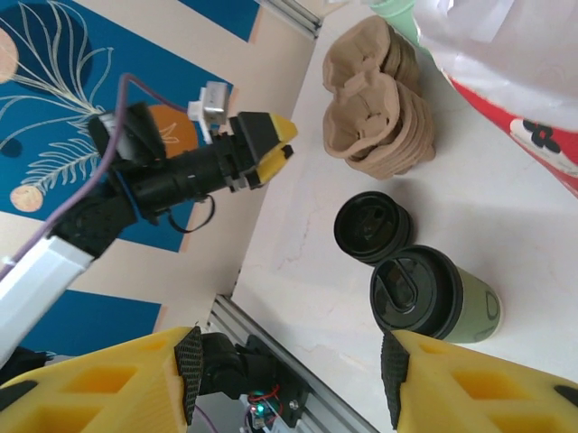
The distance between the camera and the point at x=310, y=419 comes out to 514 mm.
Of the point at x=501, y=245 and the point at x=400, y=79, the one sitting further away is the point at x=400, y=79.
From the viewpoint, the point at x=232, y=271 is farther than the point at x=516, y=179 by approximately 524 mm.
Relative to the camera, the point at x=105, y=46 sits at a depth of 689 mm.
